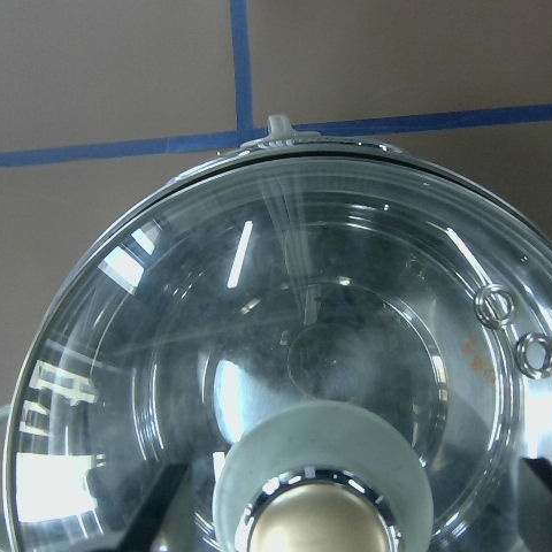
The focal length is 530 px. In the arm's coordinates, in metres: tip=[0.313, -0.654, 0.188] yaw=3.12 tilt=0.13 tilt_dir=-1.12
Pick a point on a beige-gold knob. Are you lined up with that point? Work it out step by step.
Beige-gold knob: at (322, 516)
Spot straight below the gripper: (351, 472)
Offset right in the picture ≈ -0.008 m
Offset up in the picture ≈ -0.006 m
Picture right, in the arm's axes = (cos(yaw), sin(yaw)) = (cos(3.12), sin(3.12)) = (-1.000, 0.022)
Picture up, in the arm's axes = (-sin(yaw), cos(yaw)) = (-0.022, -1.000)
Move = offset right × picture right + offset up × picture up = -0.008 × (-1.000, 0.022) + (-0.006) × (-0.022, -1.000) = (0.008, 0.006) m
Target = tip + move = (0.313, -0.654) + (0.008, 0.006) = (0.321, -0.648) m
Length of the move = √(0.008² + 0.006²) = 0.010 m
Lined up (within 0.02 m)? 0.010 < 0.02, so yes
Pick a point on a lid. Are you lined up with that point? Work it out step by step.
Lid: at (222, 313)
Spot straight below the gripper: (351, 472)
Offset right in the picture ≈ -0.052 m
Offset up in the picture ≈ 0.046 m
Picture right, in the arm's axes = (cos(yaw), sin(yaw)) = (cos(3.12), sin(3.12)) = (-1.000, 0.022)
Picture up, in the arm's axes = (-sin(yaw), cos(yaw)) = (-0.022, -1.000)
Move = offset right × picture right + offset up × picture up = -0.052 × (-1.000, 0.022) + 0.046 × (-0.022, -1.000) = (0.051, -0.047) m
Target = tip + move = (0.313, -0.654) + (0.051, -0.047) = (0.364, -0.701) m
Length of the move = √(0.051² + (-0.047)²) = 0.069 m
Lined up (within 0.02 m)? 0.069 ≥ 0.02, so no
